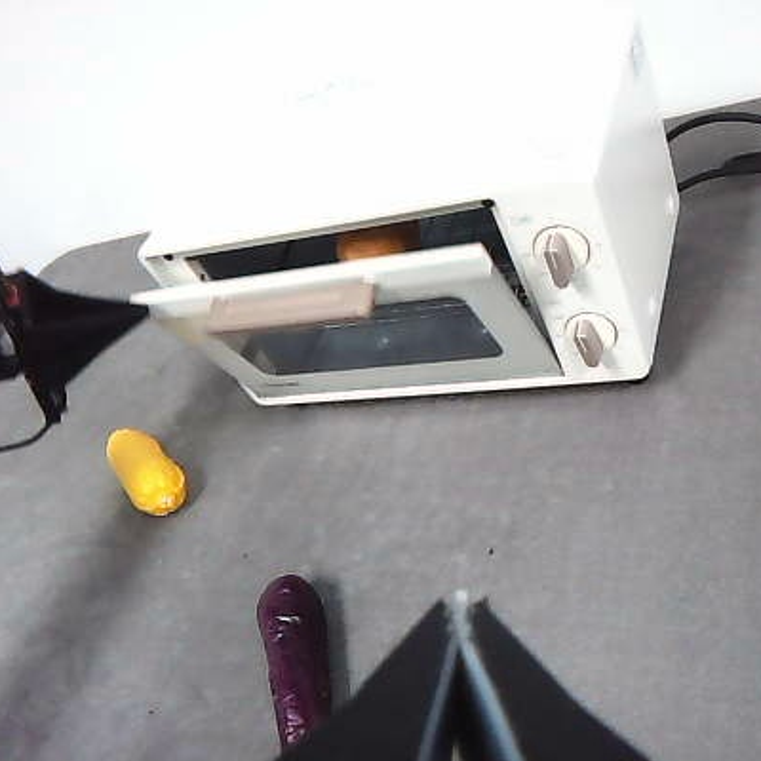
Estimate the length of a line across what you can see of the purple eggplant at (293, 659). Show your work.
Actual span ≈ 4.1 cm
Endpoints: (267, 664), (327, 653)
Span in the image = sqrt((327 - 267)^2 + (664 - 653)^2) = 61 px
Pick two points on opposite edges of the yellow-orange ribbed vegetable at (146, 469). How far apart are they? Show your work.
Actual span ≈ 4.5 cm
Endpoints: (123, 483), (169, 457)
Span in the image = sqrt((169 - 123)^2 + (483 - 457)^2) = 53 px
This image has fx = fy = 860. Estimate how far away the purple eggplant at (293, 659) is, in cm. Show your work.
Distance from the camera = focal length * actual span / span in the image = 860 * 4.1 / 61 = 57.8 cm
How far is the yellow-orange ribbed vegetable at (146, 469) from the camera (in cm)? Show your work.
Distance from the camera = focal length * actual span / span in the image = 860 * 4.5 / 53 = 73.0 cm
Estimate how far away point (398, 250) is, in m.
0.594
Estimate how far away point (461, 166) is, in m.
0.556
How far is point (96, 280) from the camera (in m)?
1.063
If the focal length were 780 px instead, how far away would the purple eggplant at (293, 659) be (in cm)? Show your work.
Distance from the camera = focal length * actual span / span in the image = 780 * 4.1 / 61 = 52.4 cm
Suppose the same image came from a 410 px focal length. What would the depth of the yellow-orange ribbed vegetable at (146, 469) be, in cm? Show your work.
Distance from the camera = focal length * actual span / span in the image = 410 * 4.5 / 53 = 34.8 cm
